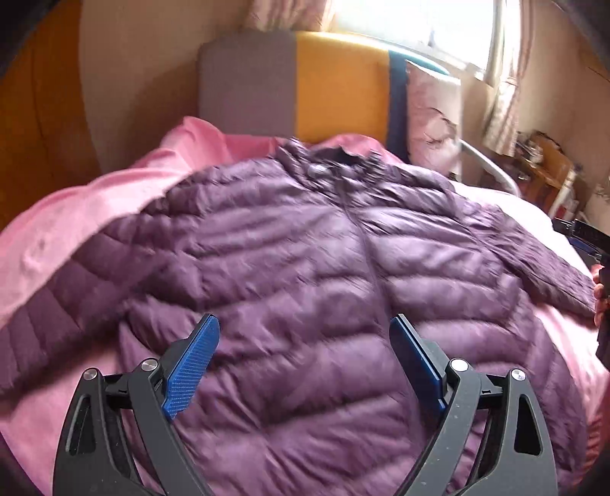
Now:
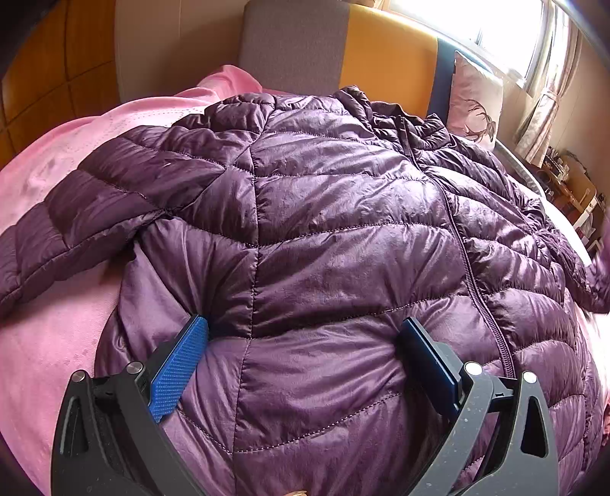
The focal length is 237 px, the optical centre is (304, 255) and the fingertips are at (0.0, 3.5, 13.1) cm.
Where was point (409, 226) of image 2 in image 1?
[322, 284]
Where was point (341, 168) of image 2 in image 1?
[268, 238]
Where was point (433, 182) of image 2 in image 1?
[356, 231]
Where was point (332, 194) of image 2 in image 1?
[256, 268]
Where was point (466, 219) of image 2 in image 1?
[386, 263]
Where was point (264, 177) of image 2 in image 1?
[205, 259]
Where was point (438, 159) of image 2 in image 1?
[372, 199]
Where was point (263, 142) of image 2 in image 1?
[205, 226]
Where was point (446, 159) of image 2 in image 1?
[381, 196]
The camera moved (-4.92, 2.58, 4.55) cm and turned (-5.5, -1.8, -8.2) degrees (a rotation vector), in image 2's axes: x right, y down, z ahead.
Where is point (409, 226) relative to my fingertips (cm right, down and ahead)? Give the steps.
Same point in image 1: (322, 284)
Lens distortion: too large to triangulate
Depth by eye ≈ 13.7 cm
Right of the camera ≈ 6.5 cm
Down from the camera ≈ -1.9 cm
From the fingertips = (right, down, depth) - fingertips = (6.5, -1.9, 13.7) - (0.0, 3.5, 13.1) = (6.5, -5.4, 0.6) cm
Is that point where the fingertips would close? no
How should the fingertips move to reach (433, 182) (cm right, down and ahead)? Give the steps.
Same point in image 1: (356, 231)
Lens distortion: too large to triangulate
Depth by eye ≈ 17.7 cm
Right of the camera ≈ 11.2 cm
Down from the camera ≈ -6.4 cm
From the fingertips = (right, down, depth) - fingertips = (11.2, -6.4, 17.7) - (0.0, 3.5, 13.1) = (11.2, -9.9, 4.6) cm
Is that point where the fingertips would close? no
